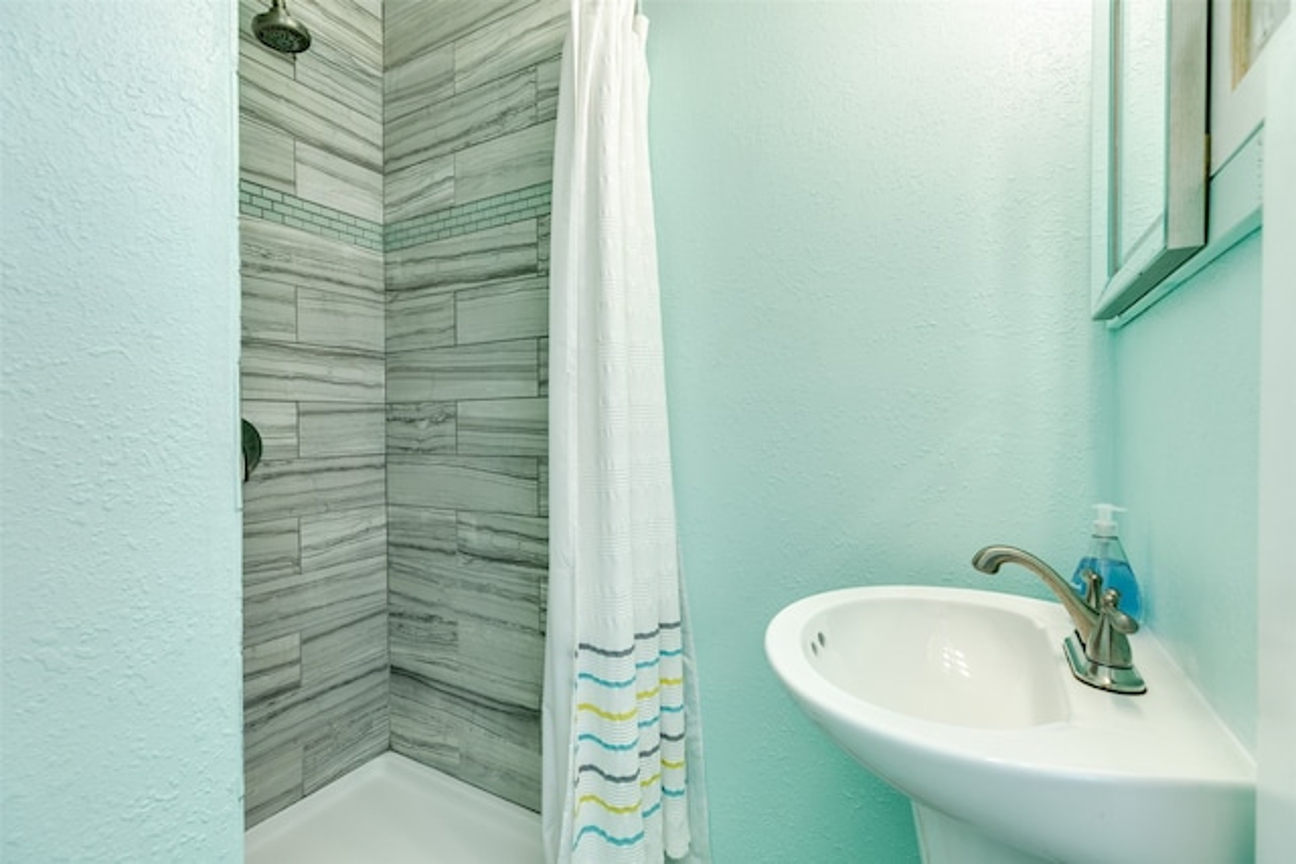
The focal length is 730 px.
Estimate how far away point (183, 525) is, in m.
0.57
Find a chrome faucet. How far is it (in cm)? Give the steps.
Pixel: (1088, 620)
Edge pixels: (1009, 547), (1147, 688)
Apparent span = √((1147 - 1009)² + (688 - 547)²) = 197 px
Real span ≈ 20.8 cm
Depth = focal length · real span / apparent span = 730 · 20.8 / 197 = 77.1 cm
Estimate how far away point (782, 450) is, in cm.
123.1
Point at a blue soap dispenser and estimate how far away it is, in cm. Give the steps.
Pixel: (1108, 563)
Edge pixels: (1094, 504), (1135, 620)
Apparent span = √((1135 - 1094)² + (620 - 504)²) = 123 px
Real span ≈ 14.7 cm
Depth = focal length · real span / apparent span = 730 · 14.7 / 123 = 87.2 cm
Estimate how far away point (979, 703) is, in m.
0.94
